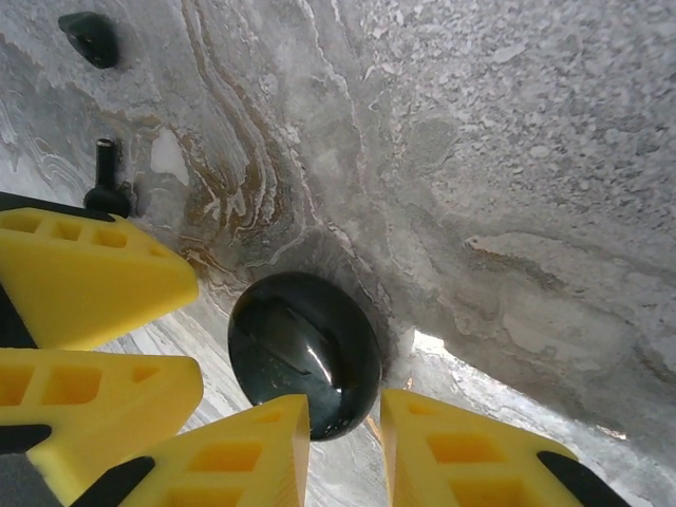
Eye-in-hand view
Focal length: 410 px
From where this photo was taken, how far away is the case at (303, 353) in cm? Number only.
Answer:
10.4
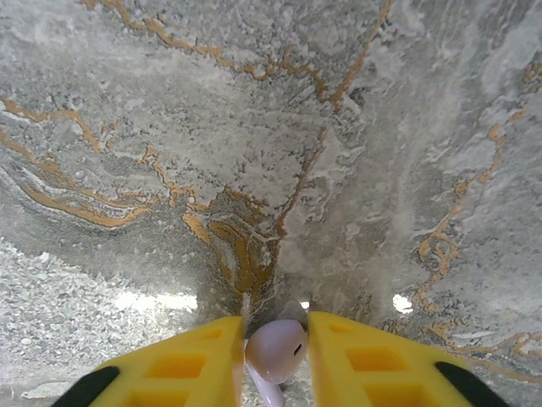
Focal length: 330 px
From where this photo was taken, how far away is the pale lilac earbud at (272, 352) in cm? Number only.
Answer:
8.8
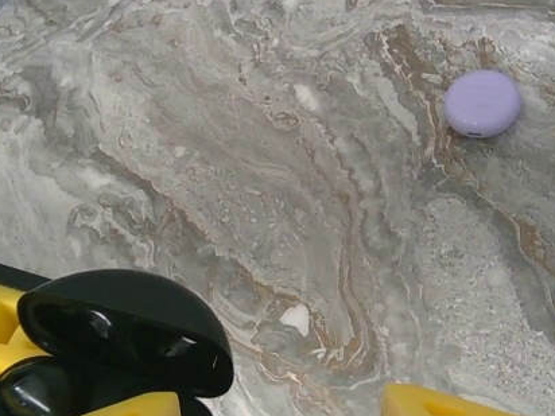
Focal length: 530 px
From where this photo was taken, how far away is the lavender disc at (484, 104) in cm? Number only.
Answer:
35.0
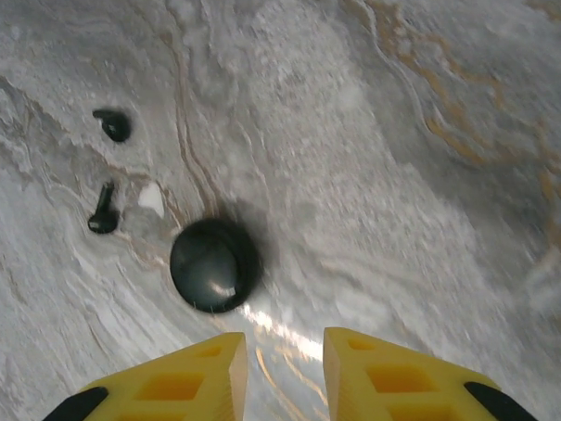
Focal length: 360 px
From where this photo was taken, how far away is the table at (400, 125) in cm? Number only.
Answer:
14.8
